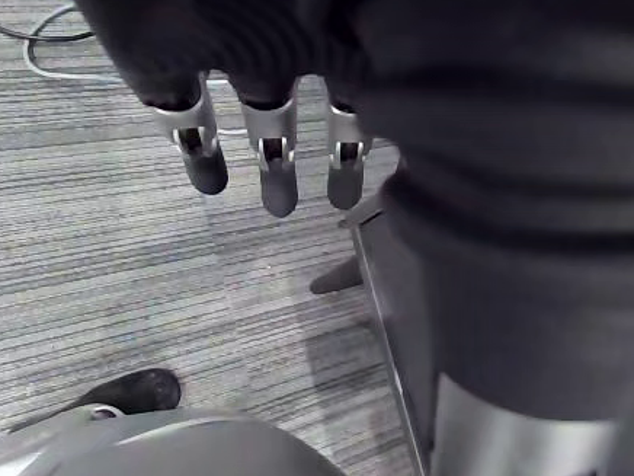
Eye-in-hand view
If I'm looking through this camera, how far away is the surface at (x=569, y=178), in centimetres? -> Approximately 5.3 centimetres
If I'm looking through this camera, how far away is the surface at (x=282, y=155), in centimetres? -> Approximately 17.9 centimetres
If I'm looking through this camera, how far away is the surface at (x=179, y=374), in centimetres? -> Approximately 55.9 centimetres
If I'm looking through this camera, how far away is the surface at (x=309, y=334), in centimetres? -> Approximately 61.1 centimetres
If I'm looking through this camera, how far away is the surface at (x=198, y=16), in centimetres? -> Approximately 7.5 centimetres
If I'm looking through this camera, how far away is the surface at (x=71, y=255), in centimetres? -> Approximately 55.0 centimetres
